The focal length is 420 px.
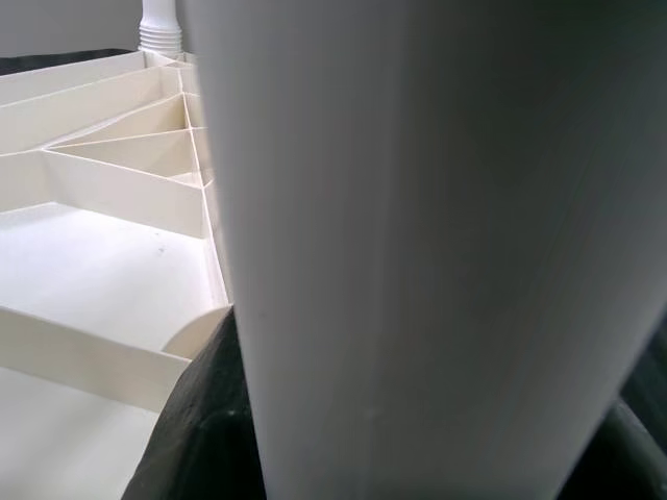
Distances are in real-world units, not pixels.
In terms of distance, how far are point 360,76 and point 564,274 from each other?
0.102 ft

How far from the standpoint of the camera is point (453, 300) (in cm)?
4.8

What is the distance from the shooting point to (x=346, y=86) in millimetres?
41

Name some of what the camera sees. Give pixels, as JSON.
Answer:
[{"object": "ribbed underside", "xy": [95, 228]}]

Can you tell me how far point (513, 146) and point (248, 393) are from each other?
47mm

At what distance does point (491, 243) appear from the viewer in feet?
0.15

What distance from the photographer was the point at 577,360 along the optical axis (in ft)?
0.18

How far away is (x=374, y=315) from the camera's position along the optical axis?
50 mm

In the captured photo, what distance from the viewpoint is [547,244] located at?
1.77 inches

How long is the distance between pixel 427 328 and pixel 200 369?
3.5 cm

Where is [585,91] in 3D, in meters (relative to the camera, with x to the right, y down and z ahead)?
(0.023, -0.014, 0.038)

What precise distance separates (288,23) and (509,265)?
3.4 centimetres

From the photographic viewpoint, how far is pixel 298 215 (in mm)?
48

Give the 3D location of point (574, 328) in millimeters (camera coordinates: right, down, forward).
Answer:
(29, 10, 52)

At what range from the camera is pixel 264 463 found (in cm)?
6.1
